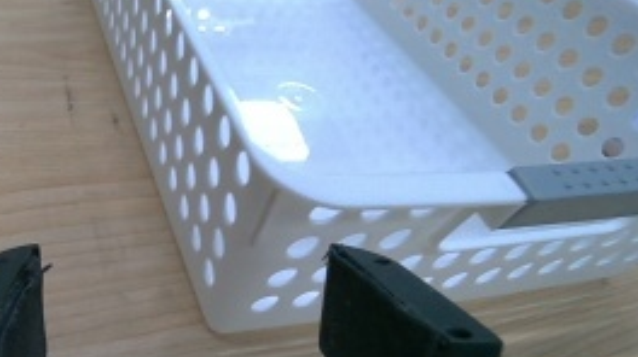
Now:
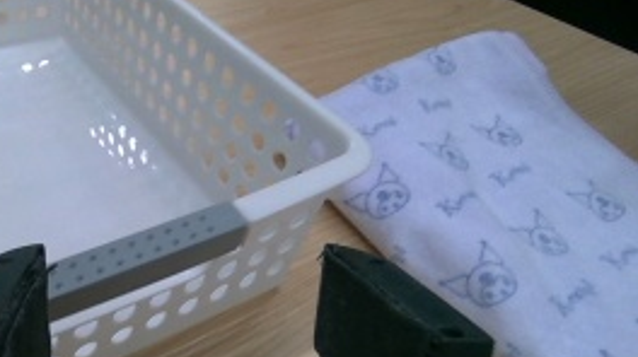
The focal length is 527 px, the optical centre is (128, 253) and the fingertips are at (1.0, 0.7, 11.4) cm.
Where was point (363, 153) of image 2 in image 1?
out of view
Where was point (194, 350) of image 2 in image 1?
[523, 315]
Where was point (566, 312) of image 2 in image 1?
out of view
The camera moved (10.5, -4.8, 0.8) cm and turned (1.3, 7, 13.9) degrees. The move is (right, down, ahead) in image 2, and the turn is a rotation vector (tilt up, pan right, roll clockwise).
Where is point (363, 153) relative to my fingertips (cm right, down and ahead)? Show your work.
Same point in image 1: out of view, so can't triangulate
Estimated depth ≈ 18.2 cm
Right of the camera = (x - centre x) · depth / focal length = (363 - 128) · 18.2 / 527 = 8.1 cm
Down from the camera = (y - centre y) · depth / focal length = (153 - 253) · 18.2 / 527 = -3.5 cm
Offset = (right, down, depth) - fingertips = (8.1, -3.5, 18.2) - (1.0, 0.7, 11.4) = (7.1, -4.2, 6.8) cm
Would the fingertips close on that exact spot? no
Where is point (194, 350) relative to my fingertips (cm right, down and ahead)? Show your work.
Same point in image 1: (523, 315)
Lens distortion: small
Corrected for the turn = (523, 315) rotated by (-1.3, -7, -13.9) degrees = (436, 240)
Parallax in x = 436 - 194 = 242 px
Pixels from centre = 436 - 128 = 308 px
Depth = (focal length · move right - pixels from centre · move ahead) / parallax = (527 · 10.5 - 308 · 0.8) / 242 = (5533.5 - 246.4) / 242 = 5287.1 / 242 = 21.8 cm
Right of the camera = (x - centre x) · depth / focal length = (194 - 128) · 21.8 / 527 = 2.7 cm
Down from the camera = (y - centre y) · depth / focal length = (350 - 253) · 21.8 / 527 = 4.0 cm
Offset = (right, down, depth) - fingertips = (2.7, 4.0, 21.8) - (1.0, 0.7, 11.4) = (1.7, 3.3, 10.4) cm
Would the fingertips close on that exact spot? no
